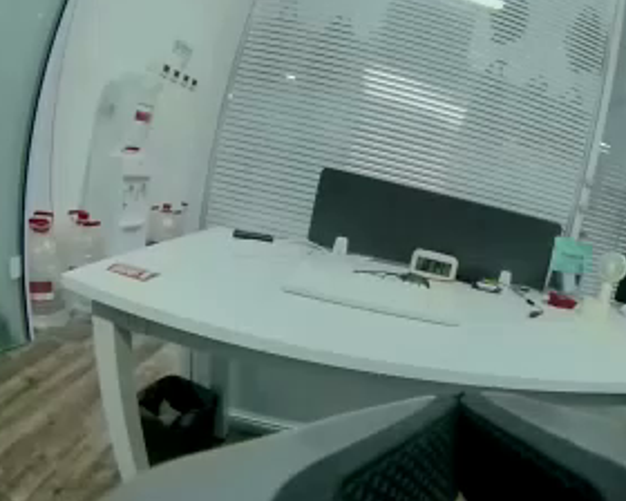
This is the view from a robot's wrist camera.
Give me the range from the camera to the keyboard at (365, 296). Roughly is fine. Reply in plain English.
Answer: It's about 69 cm away.
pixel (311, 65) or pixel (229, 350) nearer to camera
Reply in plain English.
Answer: Going with pixel (229, 350).
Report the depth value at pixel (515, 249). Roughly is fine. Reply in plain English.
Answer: Somewhere near 94 cm.
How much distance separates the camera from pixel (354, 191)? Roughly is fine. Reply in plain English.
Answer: Depth: 102 cm.
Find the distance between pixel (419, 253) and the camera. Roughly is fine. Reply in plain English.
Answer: That's 97 cm.
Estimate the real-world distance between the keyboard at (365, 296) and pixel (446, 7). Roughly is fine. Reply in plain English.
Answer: roughly 98 cm
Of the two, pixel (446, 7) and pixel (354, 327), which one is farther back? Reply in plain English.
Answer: It would be pixel (446, 7).
